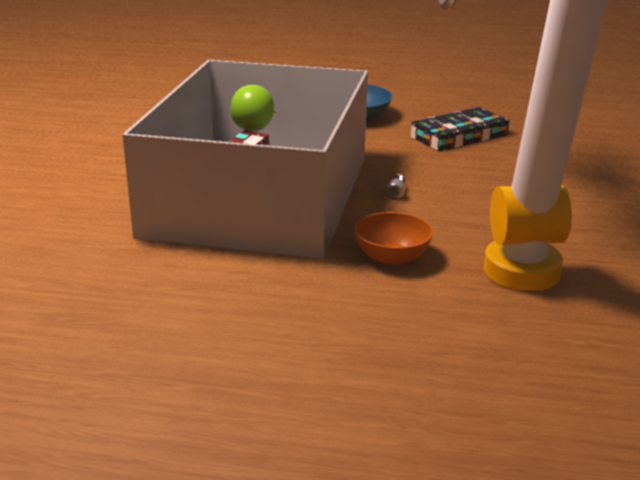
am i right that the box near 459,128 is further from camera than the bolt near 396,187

Yes.

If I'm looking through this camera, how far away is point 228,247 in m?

Roughly 1.29 metres.

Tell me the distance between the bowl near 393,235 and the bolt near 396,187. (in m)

Roughly 0.16 metres.

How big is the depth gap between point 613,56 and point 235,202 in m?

Roughly 1.01 metres.

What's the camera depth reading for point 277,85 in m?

Roughly 1.58 metres.

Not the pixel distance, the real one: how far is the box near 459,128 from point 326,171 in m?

Roughly 0.54 metres.

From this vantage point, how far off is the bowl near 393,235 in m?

Roughly 1.31 metres.

